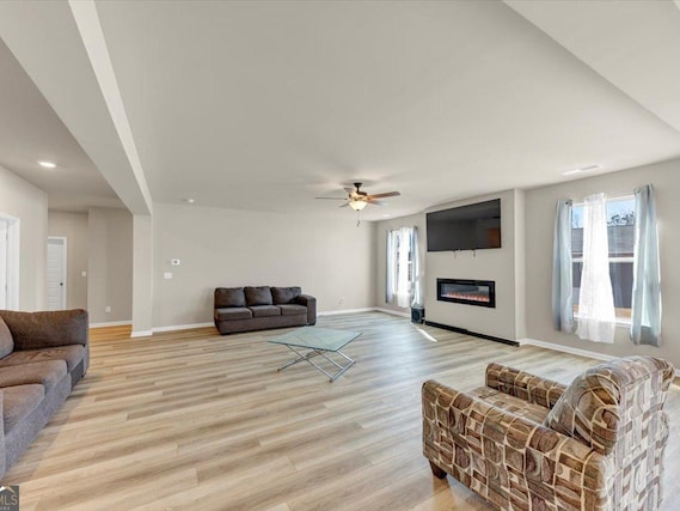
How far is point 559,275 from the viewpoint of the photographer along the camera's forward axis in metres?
4.72

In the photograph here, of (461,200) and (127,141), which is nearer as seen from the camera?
(127,141)

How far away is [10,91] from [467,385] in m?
4.85

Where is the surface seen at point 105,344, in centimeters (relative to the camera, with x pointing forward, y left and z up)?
(484, 398, -150)

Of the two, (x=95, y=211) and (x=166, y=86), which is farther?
(x=95, y=211)

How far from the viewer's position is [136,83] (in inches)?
78.9

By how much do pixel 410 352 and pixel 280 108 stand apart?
3867mm

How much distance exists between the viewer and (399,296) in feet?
25.6

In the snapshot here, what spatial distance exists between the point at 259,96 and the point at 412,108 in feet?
3.99

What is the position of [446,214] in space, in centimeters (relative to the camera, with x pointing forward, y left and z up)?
(631, -218, 84)

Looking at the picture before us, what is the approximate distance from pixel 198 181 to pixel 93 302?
13.8 ft

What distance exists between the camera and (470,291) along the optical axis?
6.00m

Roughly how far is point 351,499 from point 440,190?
15.2ft

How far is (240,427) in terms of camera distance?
2459 millimetres

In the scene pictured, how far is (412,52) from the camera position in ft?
5.89

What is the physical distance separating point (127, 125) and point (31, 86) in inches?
23.7

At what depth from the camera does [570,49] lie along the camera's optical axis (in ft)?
5.26

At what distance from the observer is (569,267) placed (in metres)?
4.67

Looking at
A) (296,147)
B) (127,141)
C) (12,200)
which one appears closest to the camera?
(127,141)

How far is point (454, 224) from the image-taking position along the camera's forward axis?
615cm

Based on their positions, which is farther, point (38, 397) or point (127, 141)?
point (127, 141)

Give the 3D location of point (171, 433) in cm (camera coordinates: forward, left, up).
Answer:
(234, 137, -144)

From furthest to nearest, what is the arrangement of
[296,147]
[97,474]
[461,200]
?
1. [461,200]
2. [296,147]
3. [97,474]
